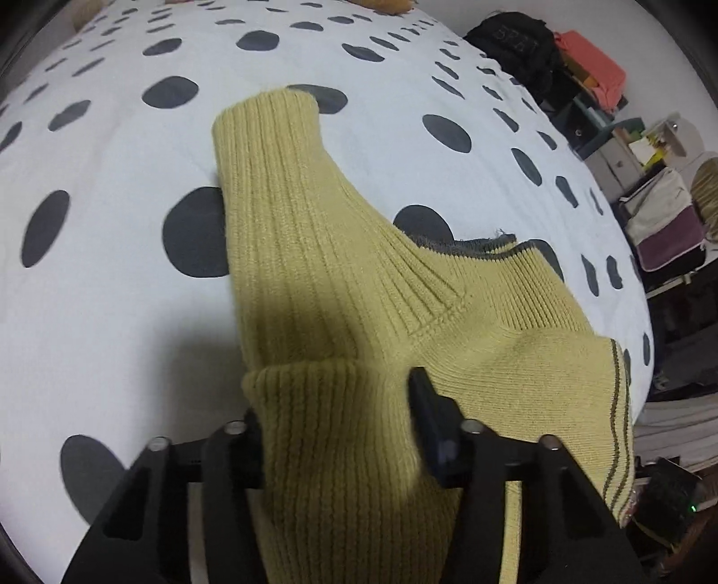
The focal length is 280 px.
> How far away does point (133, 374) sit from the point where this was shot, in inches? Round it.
3 inches
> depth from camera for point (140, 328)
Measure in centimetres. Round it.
10 centimetres
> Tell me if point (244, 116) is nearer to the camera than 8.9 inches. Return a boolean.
true
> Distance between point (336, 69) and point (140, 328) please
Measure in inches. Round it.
11 inches
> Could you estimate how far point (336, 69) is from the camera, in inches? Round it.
8 inches
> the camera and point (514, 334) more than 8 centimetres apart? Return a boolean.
true
